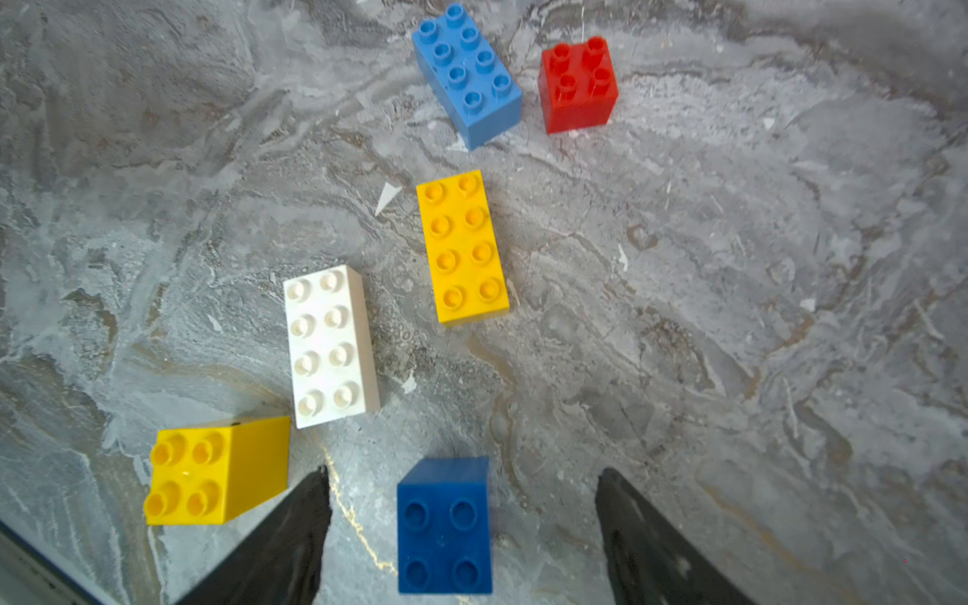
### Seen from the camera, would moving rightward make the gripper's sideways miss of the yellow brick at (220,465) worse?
yes

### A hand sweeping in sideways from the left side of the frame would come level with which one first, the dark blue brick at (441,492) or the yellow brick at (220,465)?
the yellow brick

